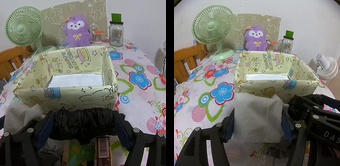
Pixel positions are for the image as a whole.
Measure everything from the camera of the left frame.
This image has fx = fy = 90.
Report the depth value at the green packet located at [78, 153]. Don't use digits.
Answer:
Eleven centimetres.
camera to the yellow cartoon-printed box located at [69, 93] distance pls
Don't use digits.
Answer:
Thirteen centimetres.
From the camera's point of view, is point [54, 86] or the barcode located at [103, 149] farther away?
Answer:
Point [54, 86].
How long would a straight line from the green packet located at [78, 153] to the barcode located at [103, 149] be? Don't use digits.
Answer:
Four centimetres.
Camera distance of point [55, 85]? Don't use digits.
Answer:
Twenty-seven centimetres.
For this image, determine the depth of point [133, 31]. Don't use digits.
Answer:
Forty-seven centimetres.
